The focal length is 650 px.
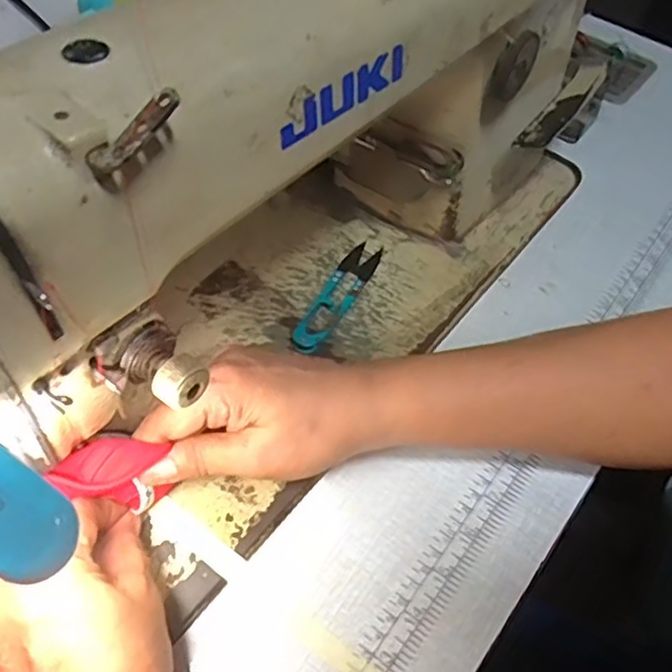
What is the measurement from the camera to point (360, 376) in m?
0.333

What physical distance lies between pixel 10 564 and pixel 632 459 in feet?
0.904

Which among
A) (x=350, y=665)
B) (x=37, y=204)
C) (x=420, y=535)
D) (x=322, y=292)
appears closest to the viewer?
(x=37, y=204)

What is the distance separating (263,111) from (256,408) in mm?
141

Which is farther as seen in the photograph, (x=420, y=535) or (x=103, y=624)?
(x=420, y=535)

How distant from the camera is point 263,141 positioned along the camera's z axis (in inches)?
9.24

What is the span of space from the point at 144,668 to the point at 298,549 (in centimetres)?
10.0

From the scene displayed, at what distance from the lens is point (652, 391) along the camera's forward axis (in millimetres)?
302

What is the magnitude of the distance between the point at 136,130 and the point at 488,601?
0.267 meters

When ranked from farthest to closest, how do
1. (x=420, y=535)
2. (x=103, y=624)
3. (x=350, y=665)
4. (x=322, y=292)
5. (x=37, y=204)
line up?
(x=322, y=292) > (x=420, y=535) > (x=350, y=665) > (x=103, y=624) > (x=37, y=204)

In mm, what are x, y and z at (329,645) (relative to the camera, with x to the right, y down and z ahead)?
(-3, 145, 304)

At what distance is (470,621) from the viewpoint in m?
0.313

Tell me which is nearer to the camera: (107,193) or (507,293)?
(107,193)

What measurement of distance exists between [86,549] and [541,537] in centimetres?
22.3

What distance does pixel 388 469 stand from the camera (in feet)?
1.173

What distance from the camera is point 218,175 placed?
0.225 meters

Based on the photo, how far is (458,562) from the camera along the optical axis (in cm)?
33.0

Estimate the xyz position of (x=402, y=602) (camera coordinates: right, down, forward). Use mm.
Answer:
(33, 130, 317)

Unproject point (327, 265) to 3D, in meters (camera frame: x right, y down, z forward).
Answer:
(-0.006, -0.048, 0.445)

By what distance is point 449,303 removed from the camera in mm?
427

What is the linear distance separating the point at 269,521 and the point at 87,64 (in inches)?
9.16

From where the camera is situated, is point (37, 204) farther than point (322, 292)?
No

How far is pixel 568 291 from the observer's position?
438mm
